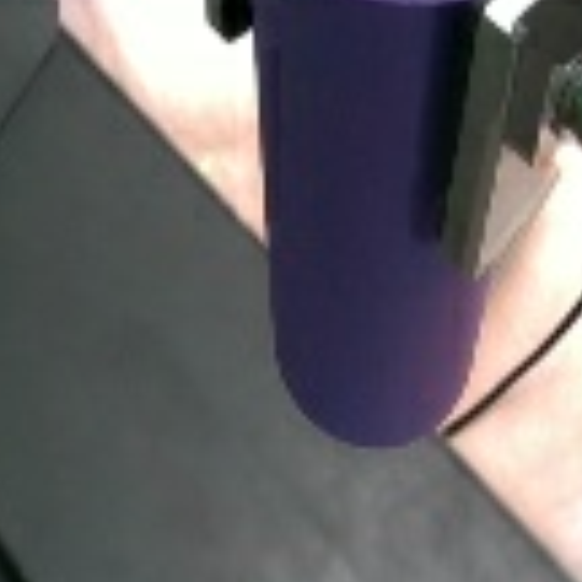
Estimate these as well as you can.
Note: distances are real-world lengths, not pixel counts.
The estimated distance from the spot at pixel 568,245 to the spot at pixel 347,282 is 42.1 centimeters.
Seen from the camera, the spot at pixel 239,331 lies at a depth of 48.8 centimeters.
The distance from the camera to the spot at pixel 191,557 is 41.6 centimeters.
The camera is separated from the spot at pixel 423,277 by 14.7 centimeters.
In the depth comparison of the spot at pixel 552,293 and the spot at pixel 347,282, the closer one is the spot at pixel 347,282.
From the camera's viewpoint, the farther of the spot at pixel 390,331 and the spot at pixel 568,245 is the spot at pixel 568,245.
